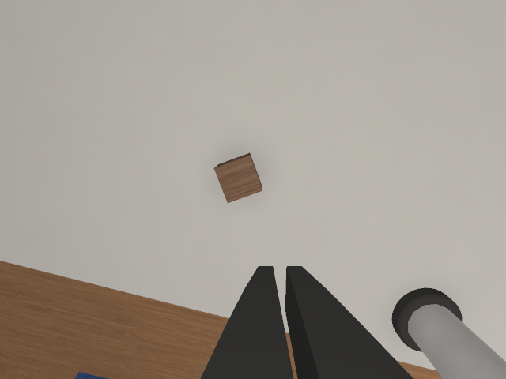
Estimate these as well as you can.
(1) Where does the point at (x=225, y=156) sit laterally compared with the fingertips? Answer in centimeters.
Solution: 4.0 to the left
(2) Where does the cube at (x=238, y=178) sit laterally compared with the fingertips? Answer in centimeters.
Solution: 2.3 to the left
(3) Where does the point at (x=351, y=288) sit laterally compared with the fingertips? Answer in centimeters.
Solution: 13.5 to the right
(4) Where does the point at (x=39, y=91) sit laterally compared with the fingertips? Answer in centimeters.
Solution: 27.1 to the left
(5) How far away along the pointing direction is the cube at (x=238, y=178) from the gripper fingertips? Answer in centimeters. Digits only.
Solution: 25.9
